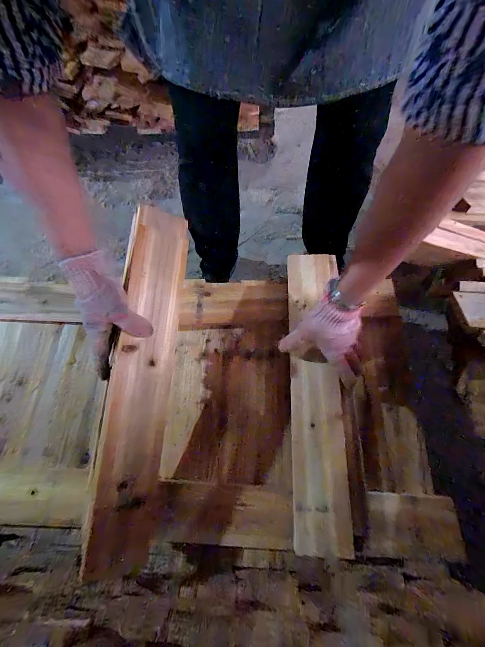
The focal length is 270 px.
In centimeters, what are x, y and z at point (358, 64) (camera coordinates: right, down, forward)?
(16.5, -36.8, 38.1)

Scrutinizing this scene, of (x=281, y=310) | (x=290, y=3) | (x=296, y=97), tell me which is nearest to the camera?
(x=290, y=3)

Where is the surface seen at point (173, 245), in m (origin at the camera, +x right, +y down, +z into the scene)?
(-0.113, -0.129, 0.441)

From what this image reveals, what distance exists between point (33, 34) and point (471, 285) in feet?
2.155

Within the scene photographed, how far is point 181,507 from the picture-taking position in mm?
437

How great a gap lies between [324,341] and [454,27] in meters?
0.332

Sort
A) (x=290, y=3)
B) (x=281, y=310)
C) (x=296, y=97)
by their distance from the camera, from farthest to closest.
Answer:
(x=281, y=310) → (x=296, y=97) → (x=290, y=3)

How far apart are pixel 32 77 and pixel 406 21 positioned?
0.456m

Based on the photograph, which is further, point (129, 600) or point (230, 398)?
point (230, 398)

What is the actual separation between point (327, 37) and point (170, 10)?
210 millimetres

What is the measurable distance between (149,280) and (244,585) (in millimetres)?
471

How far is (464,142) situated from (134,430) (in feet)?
1.584

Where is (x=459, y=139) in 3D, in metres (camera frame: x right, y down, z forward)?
(0.181, -0.153, 0.224)

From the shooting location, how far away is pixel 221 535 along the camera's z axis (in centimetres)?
42.5

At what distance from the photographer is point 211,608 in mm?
371

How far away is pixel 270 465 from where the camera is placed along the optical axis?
471mm

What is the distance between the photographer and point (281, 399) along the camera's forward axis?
1.685 ft

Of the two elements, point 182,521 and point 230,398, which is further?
point 230,398

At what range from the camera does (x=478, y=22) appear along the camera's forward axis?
16.9 centimetres

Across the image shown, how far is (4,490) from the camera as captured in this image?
44.6 cm

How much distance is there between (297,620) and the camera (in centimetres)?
36.3

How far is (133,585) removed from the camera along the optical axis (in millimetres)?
364

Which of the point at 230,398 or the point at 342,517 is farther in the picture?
the point at 230,398
